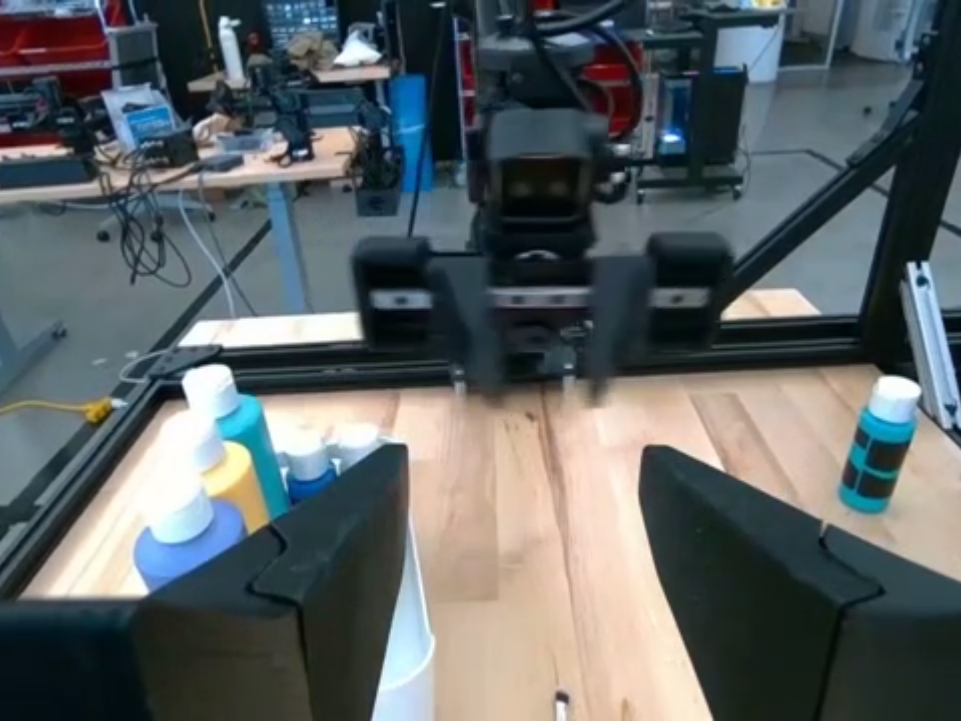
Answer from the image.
Prompt: Check which is nearer my gripper tips — the yellow bottle @ [217, 457] or the white-capped blue bottle @ [885, 427]. Answer in a sentence.
Response: The yellow bottle is nearest.

